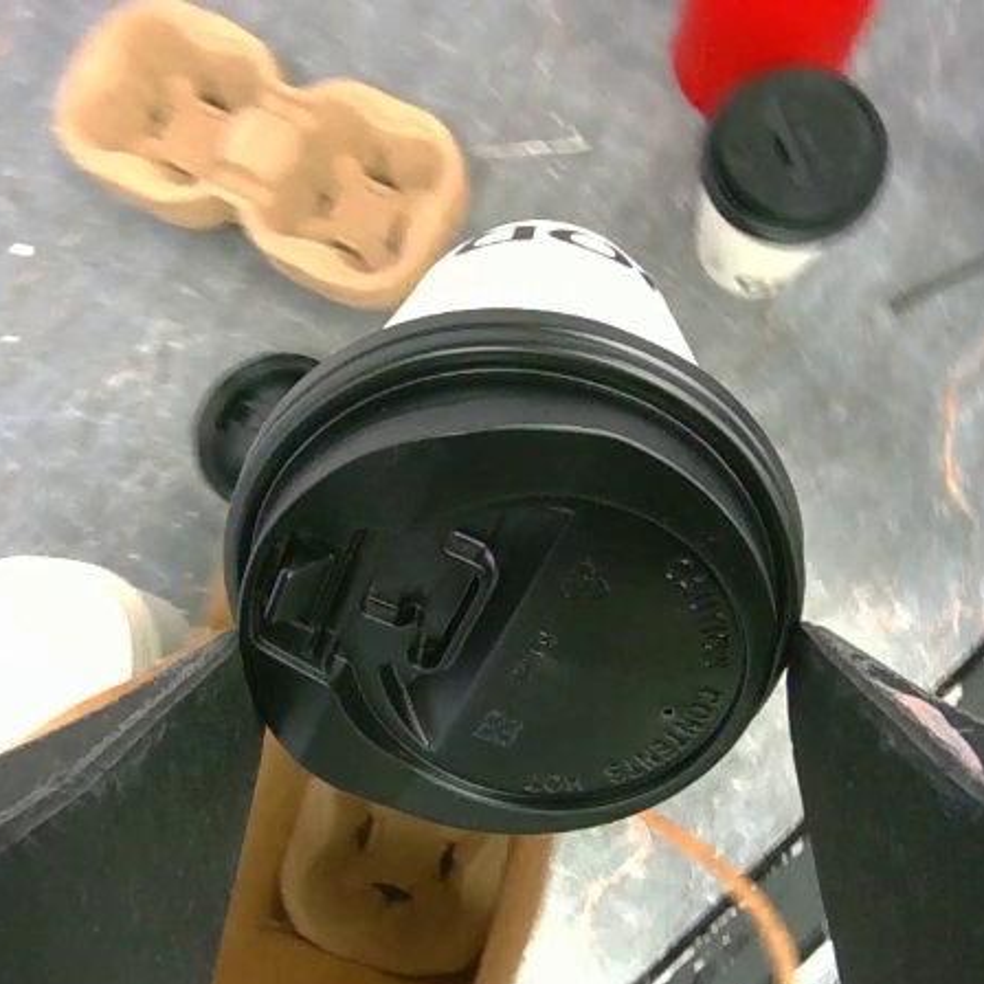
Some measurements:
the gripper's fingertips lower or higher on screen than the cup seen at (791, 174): lower
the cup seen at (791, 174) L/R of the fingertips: right
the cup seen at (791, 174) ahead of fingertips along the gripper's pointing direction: 0.33 m
